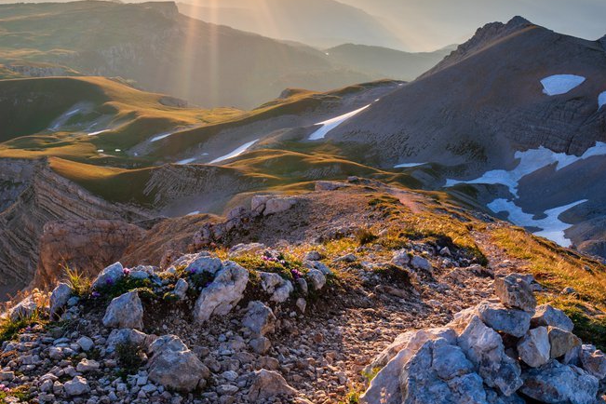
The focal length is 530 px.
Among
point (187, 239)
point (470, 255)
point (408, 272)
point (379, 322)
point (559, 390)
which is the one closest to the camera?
point (559, 390)

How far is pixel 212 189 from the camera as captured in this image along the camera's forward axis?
6784 centimetres

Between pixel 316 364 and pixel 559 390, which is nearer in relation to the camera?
pixel 559 390

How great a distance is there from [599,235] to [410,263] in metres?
64.5

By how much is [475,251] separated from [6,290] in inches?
2381

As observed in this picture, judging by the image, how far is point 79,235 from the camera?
1518 inches

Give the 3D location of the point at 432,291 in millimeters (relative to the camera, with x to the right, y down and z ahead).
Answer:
(3439, 2439, 13966)

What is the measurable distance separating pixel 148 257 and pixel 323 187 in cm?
2117

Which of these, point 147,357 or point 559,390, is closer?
point 559,390

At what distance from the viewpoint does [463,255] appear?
18.4m

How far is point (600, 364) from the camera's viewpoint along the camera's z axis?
7.78 meters

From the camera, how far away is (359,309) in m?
11.9

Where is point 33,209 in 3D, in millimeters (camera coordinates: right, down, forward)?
(-33907, 1159, 65113)

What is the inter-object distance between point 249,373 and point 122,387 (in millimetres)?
2059

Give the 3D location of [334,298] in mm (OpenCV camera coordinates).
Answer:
(712, 2244, 11938)

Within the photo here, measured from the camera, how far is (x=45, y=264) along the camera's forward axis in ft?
124

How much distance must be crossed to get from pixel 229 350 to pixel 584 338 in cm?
767

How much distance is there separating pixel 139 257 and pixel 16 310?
2437cm

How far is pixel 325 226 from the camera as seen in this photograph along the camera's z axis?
2477 cm

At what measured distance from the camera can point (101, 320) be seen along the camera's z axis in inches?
369

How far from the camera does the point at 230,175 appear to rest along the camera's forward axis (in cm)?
7062

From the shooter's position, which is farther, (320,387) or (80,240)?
(80,240)

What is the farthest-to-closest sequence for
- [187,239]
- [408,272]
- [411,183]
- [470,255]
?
[411,183]
[187,239]
[470,255]
[408,272]
